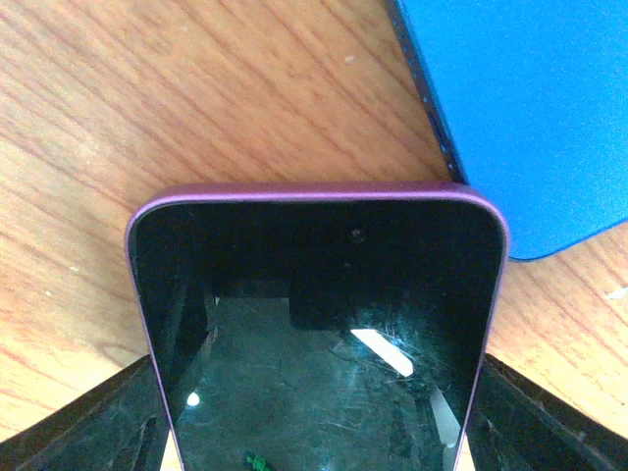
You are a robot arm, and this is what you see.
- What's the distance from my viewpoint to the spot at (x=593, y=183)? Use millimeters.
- 73 millimeters
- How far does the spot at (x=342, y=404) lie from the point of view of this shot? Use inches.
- 3.5 inches
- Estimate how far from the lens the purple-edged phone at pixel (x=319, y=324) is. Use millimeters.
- 81 millimeters
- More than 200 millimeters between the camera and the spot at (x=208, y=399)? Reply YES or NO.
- NO
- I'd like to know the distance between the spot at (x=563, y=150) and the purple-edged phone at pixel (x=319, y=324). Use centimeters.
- 5.7 centimeters
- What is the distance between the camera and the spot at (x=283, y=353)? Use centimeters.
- 8.4 centimeters
